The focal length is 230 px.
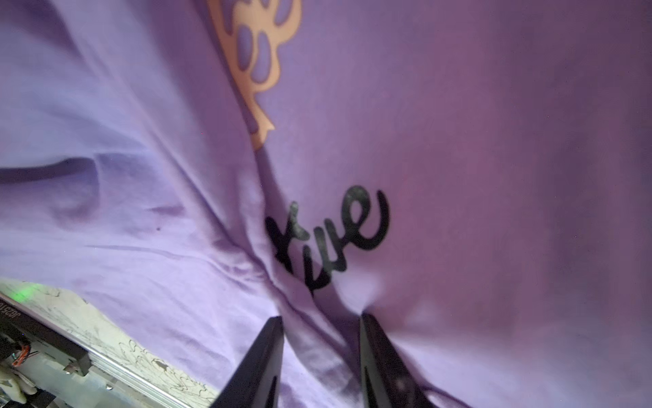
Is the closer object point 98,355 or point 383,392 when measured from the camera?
point 383,392

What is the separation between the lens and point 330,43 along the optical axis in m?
0.055

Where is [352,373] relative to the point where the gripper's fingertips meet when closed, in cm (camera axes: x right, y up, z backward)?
(1.3, -2.1, -0.6)

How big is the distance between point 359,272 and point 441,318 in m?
0.031

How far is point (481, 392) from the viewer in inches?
3.65

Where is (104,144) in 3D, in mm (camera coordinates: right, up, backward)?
(-74, 18, -79)

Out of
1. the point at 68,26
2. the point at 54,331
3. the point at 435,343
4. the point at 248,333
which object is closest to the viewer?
the point at 68,26

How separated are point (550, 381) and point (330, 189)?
100 mm

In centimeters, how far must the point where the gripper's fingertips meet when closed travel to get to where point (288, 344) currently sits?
1.6

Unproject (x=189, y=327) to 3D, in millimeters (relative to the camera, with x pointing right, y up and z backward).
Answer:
(-74, -67, -129)

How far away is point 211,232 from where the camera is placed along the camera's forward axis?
0.275 ft

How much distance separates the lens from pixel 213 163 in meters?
0.073

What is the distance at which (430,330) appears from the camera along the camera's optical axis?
8.2 cm

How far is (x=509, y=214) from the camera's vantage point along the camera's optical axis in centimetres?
6.0

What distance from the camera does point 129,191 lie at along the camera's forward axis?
0.086 metres

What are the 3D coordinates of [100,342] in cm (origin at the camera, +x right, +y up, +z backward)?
(-21.0, -12.6, -21.8)

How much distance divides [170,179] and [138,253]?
2.01 inches

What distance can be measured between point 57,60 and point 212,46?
0.046 meters

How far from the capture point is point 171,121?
0.221ft

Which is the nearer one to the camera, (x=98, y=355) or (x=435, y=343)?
(x=435, y=343)

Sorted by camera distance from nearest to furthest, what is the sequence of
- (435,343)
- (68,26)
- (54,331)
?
1. (68,26)
2. (435,343)
3. (54,331)

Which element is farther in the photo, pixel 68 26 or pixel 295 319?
pixel 295 319

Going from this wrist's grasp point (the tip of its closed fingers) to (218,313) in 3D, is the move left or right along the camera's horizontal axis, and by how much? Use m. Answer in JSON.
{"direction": "left", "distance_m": 0.050}

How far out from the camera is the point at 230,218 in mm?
82

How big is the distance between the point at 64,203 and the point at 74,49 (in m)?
0.063

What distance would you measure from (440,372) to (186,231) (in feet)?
0.374

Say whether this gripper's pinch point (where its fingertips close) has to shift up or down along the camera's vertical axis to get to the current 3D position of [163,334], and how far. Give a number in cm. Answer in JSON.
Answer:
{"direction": "down", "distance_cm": 2.6}
